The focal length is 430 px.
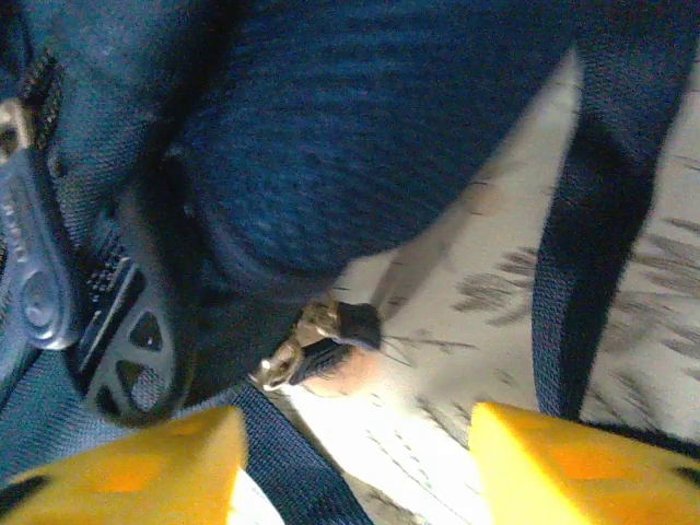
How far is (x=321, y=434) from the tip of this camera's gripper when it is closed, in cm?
4.4

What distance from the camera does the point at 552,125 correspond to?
0.371ft

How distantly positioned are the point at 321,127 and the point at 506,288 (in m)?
0.072

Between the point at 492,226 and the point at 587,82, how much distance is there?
4.2 centimetres

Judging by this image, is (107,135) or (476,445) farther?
(476,445)

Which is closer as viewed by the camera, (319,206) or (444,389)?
(319,206)

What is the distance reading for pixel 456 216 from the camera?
0.398 ft

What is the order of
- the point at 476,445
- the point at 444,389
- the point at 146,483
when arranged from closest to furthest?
the point at 146,483
the point at 476,445
the point at 444,389

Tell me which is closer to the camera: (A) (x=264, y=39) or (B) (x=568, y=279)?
(A) (x=264, y=39)

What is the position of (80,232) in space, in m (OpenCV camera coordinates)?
(-0.049, -0.005, 0.077)

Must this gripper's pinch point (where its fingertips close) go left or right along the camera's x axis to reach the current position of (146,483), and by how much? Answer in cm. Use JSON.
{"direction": "left", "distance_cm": 3.2}

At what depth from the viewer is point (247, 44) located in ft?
0.223

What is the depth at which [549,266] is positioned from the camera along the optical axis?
4.22 inches

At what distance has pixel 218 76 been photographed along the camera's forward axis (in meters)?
0.070

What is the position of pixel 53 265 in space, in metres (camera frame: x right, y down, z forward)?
(-0.052, 0.001, 0.074)

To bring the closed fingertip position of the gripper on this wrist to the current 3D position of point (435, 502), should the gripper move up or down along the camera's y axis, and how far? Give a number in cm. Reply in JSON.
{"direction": "down", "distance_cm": 3.0}

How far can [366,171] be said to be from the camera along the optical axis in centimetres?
6.6

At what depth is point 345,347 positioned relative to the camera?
127 millimetres

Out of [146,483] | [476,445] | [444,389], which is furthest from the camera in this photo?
[444,389]

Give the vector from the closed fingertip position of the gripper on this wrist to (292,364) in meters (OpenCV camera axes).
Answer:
(-0.018, -0.007, 0.024)

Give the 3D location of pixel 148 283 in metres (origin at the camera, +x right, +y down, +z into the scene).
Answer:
(-0.035, 0.004, 0.073)

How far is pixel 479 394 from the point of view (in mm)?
114

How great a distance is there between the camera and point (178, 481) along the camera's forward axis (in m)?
0.064

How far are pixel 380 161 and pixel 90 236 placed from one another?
54mm

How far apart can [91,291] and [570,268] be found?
10.5 centimetres

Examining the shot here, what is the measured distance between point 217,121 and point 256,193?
0.014 meters
